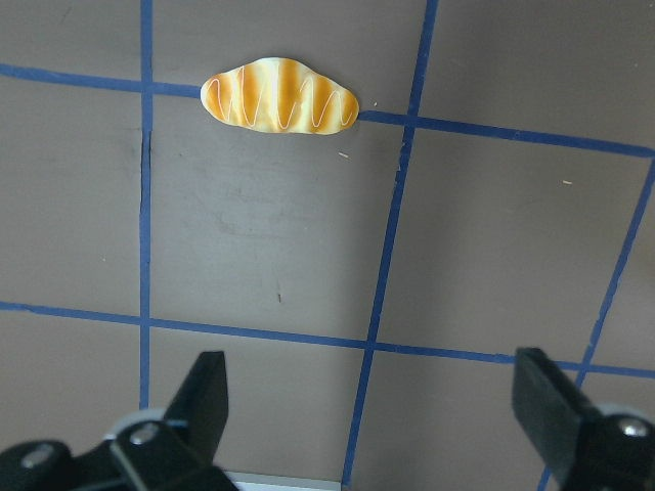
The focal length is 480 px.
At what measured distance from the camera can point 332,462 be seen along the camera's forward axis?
574mm

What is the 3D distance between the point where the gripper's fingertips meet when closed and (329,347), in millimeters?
368

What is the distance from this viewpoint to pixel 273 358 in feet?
1.718

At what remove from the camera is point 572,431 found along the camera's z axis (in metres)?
0.110

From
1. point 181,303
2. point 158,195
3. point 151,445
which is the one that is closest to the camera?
point 151,445

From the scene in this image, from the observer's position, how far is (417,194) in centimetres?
46.4

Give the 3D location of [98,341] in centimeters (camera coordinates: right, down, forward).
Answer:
(-25.5, 10.4, 51.3)

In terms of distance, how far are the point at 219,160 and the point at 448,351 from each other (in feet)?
1.028

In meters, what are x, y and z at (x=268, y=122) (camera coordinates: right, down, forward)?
(-0.057, -0.104, 0.407)

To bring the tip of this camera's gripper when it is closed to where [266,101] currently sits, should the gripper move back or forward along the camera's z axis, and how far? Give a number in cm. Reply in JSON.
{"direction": "forward", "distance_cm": 23.9}

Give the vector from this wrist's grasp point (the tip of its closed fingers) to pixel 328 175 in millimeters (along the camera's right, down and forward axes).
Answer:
(-19, -104, 297)

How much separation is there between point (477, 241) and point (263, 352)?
10.02 inches

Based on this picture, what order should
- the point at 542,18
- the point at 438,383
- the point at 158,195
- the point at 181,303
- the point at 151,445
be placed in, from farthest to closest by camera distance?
1. the point at 438,383
2. the point at 181,303
3. the point at 158,195
4. the point at 542,18
5. the point at 151,445

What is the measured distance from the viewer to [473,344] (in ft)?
1.710

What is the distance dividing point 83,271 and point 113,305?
4.5 centimetres

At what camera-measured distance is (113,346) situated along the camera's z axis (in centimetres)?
51.6

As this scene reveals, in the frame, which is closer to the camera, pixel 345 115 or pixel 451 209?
pixel 345 115

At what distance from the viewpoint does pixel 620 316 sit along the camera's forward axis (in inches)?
20.16

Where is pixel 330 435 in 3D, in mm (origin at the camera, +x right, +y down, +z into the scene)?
(-7, 224, 560)

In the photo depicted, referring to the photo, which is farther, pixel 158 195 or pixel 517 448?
pixel 517 448

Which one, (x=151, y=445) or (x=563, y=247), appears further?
(x=563, y=247)

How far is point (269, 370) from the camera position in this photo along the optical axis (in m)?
0.529

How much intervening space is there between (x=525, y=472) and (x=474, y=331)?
21.2cm

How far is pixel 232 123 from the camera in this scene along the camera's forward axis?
41.2cm

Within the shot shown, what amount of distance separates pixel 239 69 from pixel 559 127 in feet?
0.962

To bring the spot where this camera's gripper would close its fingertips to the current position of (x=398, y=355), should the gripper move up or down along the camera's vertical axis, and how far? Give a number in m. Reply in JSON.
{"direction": "down", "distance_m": 0.083}

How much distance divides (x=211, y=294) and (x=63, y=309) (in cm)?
15.7
